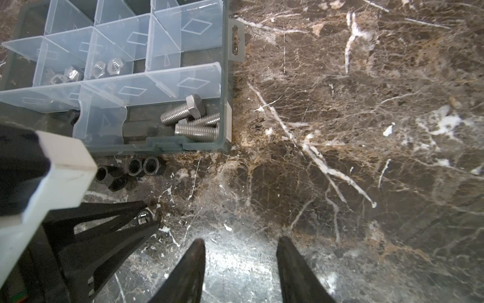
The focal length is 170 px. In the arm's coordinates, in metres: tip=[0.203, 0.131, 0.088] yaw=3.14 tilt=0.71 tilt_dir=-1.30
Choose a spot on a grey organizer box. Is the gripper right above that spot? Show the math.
Grey organizer box: at (160, 36)
Spot straight below the gripper: (258, 220)
Offset right in the image ≈ -0.092 m
Offset up in the image ≈ 0.176 m
Image right, in the arm's axes = (cos(yaw), sin(yaw)) = (cos(3.14), sin(3.14)) = (-1.000, 0.002)
Image up, in the arm's axes = (-sin(yaw), cos(yaw)) = (-0.002, -1.000)
Move = offset right × image right + offset up × image up = -0.092 × (-1.000, 0.002) + 0.176 × (-0.002, -1.000) = (0.092, -0.176) m
Goal = tip + move = (0.203, 0.131) + (0.092, -0.176) = (0.295, -0.045) m
Length of the move = √(0.092² + (-0.176)²) = 0.199 m
Lined up (within 0.02 m)? 0.199 ≥ 0.02, so no
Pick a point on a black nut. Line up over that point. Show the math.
Black nut: at (153, 165)
Spot straight below the gripper: (258, 220)
Offset right in the image ≈ -0.123 m
Offset up in the image ≈ 0.055 m
Image right, in the arm's axes = (cos(yaw), sin(yaw)) = (cos(3.14), sin(3.14)) = (-1.000, 0.002)
Image up, in the arm's axes = (-sin(yaw), cos(yaw)) = (-0.002, -1.000)
Move = offset right × image right + offset up × image up = -0.123 × (-1.000, 0.002) + 0.055 × (-0.002, -1.000) = (0.123, -0.055) m
Goal = tip + move = (0.203, 0.131) + (0.123, -0.055) = (0.326, 0.076) m
Length of the move = √(0.123² + (-0.055)²) = 0.135 m
Lined up before moving (within 0.02 m)? 0.135 ≥ 0.02, so no
